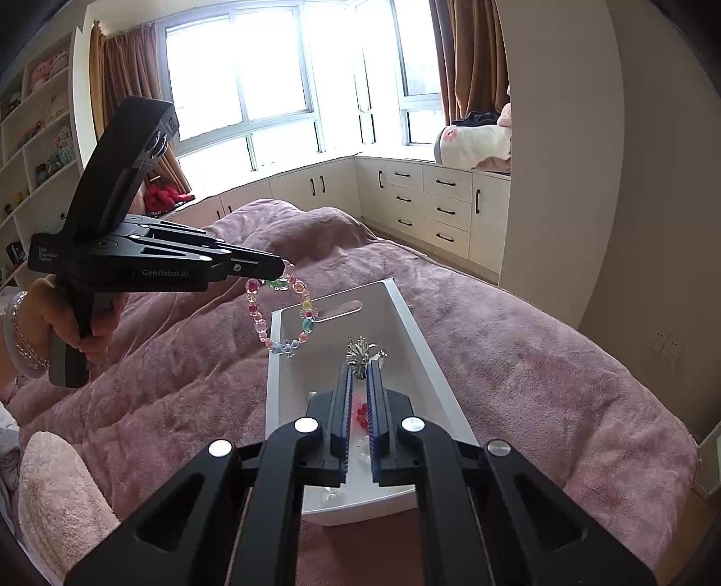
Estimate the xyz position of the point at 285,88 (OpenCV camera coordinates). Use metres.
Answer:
(-0.681, -1.915, 1.894)

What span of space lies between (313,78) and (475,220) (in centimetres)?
203.0

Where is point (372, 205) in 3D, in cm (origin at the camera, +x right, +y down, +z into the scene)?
(9.4, -73.6, 206.6)

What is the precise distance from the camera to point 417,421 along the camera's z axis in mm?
80

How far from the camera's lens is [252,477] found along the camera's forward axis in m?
0.064

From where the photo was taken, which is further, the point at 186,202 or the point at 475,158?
the point at 186,202

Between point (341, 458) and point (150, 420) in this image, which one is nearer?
point (341, 458)

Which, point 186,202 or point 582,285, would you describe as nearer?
point 582,285

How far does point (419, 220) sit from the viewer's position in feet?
5.667

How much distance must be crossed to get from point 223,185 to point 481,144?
170.9 cm

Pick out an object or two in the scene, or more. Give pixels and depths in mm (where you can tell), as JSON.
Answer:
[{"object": "bracelet", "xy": [279, 316]}, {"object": "bin", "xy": [423, 352], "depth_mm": 281}, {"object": "fluffy pale pink cushion", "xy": [54, 492]}, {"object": "spiky silver ornament", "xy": [360, 354], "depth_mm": 140}]

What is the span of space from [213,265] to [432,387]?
0.707ft

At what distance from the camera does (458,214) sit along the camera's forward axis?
4.726ft

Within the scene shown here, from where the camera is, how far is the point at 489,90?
1.218 metres

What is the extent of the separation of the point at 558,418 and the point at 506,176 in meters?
1.177

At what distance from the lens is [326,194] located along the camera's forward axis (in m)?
1.982

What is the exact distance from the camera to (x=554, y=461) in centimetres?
22.2

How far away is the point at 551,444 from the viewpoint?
0.237m
